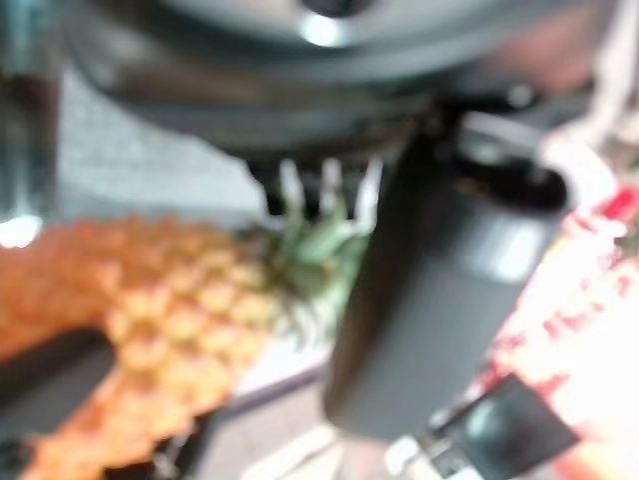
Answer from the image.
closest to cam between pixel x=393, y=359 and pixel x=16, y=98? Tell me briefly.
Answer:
Should be pixel x=393, y=359.
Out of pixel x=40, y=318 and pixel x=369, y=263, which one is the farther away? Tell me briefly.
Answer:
Probably pixel x=40, y=318.
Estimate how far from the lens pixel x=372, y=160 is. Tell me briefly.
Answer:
2.5 inches, roughly.
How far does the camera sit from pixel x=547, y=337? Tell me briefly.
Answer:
Roughly 43.6 inches from the viewpoint.
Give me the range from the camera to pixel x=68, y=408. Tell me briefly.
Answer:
Close to 4.4 inches.
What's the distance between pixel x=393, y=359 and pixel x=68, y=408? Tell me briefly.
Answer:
Roughly 5.0 inches.
